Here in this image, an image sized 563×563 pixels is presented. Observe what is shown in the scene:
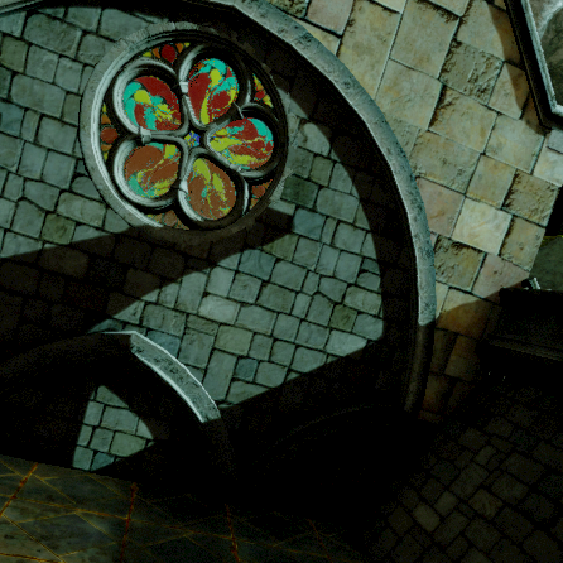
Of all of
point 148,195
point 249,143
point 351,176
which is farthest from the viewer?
point 249,143

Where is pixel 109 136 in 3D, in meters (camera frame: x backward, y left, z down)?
(-10.94, 4.72, -3.85)

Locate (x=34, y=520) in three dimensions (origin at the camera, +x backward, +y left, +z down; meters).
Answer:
(-4.07, 2.82, 2.73)

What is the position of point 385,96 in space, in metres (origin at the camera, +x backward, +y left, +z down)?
(-6.42, -1.46, -2.64)

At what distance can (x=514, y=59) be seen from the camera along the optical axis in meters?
6.93

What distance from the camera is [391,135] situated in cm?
644

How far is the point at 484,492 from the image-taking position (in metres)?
5.41

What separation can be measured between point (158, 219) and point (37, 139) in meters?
23.9

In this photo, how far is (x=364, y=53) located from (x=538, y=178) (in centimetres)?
342

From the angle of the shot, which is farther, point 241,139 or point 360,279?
point 241,139

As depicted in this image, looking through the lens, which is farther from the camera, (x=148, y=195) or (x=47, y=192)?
(x=148, y=195)

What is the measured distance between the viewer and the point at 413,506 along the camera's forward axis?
597 centimetres

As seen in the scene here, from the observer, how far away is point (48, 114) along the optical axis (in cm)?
530

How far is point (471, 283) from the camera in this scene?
22.6 ft

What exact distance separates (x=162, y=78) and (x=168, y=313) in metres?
3.27

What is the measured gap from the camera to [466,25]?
264 inches

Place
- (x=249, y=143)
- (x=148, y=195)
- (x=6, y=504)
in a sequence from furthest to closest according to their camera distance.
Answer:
(x=249, y=143) → (x=148, y=195) → (x=6, y=504)

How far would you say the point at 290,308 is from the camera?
20.4ft

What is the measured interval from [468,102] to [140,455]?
7.22m

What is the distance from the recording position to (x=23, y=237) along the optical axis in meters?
5.23

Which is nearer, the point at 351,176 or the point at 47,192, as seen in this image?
the point at 47,192

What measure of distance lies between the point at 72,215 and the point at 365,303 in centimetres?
450

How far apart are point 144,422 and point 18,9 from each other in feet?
18.6
